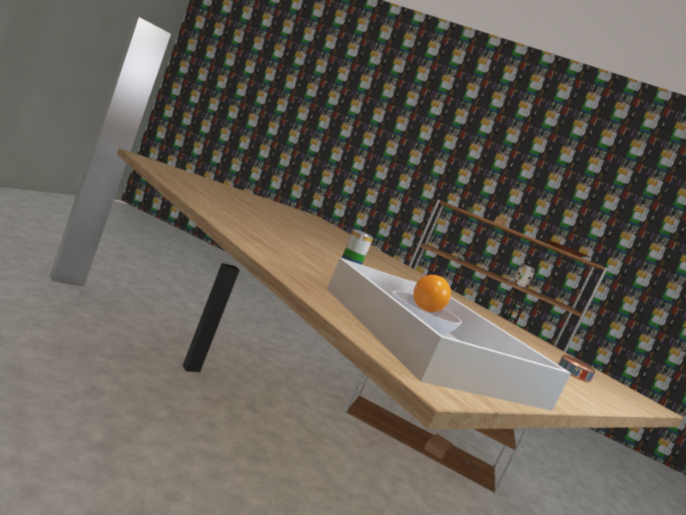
<question>Identify whichever of the can at pixel (x=577, y=368) and the point at (x=108, y=163) lies farther from the camera.</question>
<answer>the point at (x=108, y=163)</answer>
<question>Could you figure out which of the point at (x=265, y=433) and the point at (x=229, y=342) is farther away?</question>
<answer>the point at (x=229, y=342)</answer>
<question>Which is the more faraway one, the point at (x=105, y=340) or the point at (x=362, y=293)?</question>
<answer>the point at (x=105, y=340)</answer>
<question>Estimate, in the real 3D scene, the distance from the point at (x=229, y=342) to the can at pixel (x=577, y=368).</question>
<answer>6.0 ft</answer>
<question>Give the depth of the point at (x=154, y=57) relative to the camera.</question>
<answer>7.9 ft</answer>
<question>Give me the depth of the point at (x=464, y=377).</question>
<answer>2.6 ft</answer>
